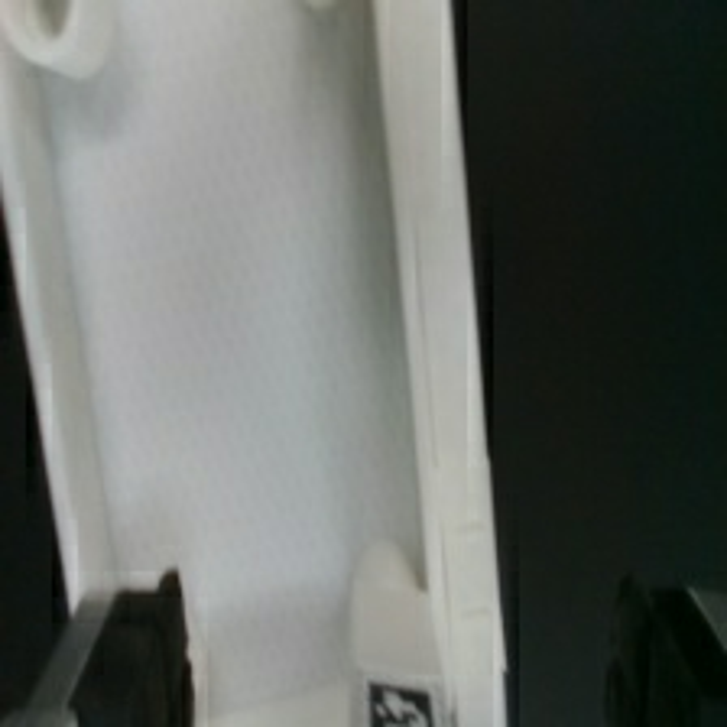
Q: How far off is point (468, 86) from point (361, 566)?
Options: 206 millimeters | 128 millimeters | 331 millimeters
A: 128 millimeters
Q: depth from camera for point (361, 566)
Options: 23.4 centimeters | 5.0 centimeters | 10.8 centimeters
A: 23.4 centimeters
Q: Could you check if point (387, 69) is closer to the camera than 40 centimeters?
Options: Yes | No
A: Yes
